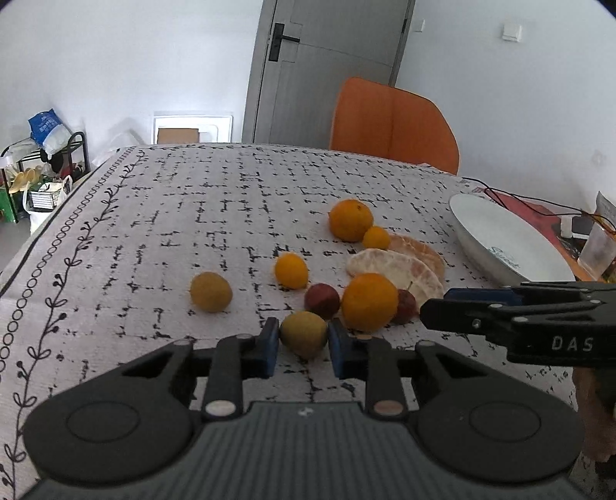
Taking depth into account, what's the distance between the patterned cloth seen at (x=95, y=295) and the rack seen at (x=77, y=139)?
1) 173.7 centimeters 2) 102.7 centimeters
1)

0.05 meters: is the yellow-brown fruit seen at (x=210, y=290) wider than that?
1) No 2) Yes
1)

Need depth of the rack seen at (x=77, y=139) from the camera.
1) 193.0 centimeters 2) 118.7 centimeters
2)

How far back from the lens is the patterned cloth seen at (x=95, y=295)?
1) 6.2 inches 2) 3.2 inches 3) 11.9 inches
1)

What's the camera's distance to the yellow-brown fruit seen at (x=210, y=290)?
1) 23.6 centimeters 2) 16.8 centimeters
2)

